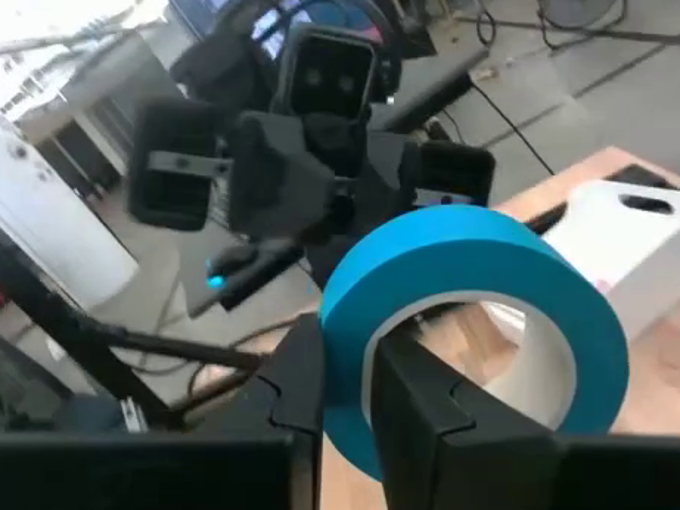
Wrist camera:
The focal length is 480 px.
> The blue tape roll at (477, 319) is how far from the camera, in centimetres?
60.7 centimetres
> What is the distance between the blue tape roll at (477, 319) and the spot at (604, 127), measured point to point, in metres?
2.298 metres
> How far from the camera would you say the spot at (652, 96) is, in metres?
2.478 metres
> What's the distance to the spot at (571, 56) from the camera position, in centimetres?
338.2 centimetres
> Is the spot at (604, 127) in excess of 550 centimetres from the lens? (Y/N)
N
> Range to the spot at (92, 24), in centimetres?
331.1 centimetres
